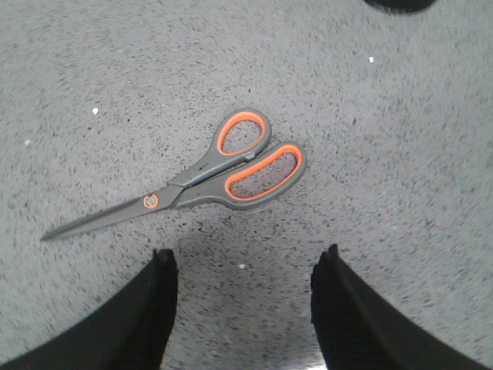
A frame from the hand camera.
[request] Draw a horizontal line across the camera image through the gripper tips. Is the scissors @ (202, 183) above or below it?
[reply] above
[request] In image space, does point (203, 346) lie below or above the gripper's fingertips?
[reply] below
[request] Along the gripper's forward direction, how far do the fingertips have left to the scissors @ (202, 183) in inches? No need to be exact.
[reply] 7 in
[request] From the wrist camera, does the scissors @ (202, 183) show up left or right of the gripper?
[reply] left
